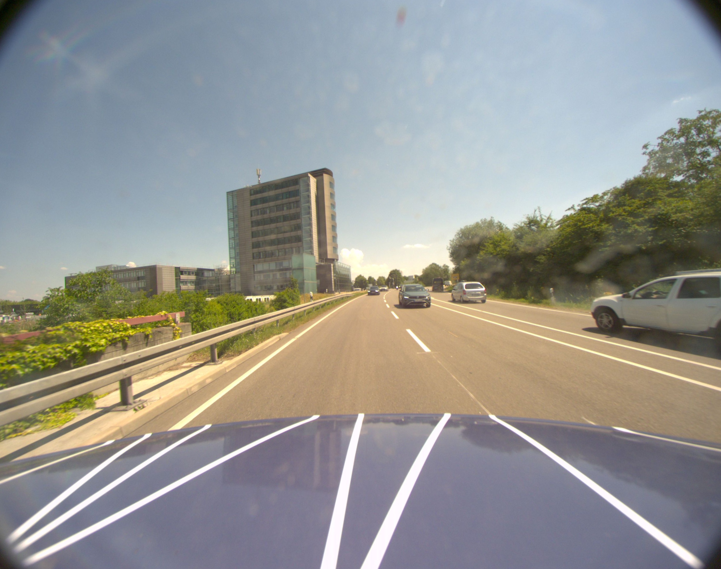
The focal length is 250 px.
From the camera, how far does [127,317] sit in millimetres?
14822

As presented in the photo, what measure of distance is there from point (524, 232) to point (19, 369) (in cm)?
3231

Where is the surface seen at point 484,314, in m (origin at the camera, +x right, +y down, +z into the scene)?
(6.11, 1.48, 12.46)

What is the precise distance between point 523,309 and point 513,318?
425 centimetres

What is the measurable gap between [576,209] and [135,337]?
76.0ft

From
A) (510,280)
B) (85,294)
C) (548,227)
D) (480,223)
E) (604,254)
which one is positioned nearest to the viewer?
(85,294)

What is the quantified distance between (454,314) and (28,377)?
43.1ft

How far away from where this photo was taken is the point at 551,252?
2076cm

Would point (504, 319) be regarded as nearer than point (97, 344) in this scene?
No

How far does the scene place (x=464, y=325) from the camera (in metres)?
9.61

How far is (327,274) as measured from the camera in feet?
240

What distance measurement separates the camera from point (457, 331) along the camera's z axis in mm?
8648

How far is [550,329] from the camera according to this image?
27.3 ft

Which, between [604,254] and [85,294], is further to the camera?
[604,254]

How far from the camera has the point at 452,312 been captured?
45.4ft

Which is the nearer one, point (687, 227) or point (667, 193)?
point (687, 227)

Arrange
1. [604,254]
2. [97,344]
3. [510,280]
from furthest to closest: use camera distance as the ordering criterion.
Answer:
[510,280]
[604,254]
[97,344]

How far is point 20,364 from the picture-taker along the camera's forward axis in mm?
3036

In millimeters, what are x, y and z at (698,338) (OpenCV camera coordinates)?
(6929, 1103, 5165)

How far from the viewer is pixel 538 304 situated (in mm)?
15815

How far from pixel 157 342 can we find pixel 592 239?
74.0 ft

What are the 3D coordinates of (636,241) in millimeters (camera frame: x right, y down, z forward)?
(15579, -2386, 14327)

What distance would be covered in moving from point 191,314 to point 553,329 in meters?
21.9
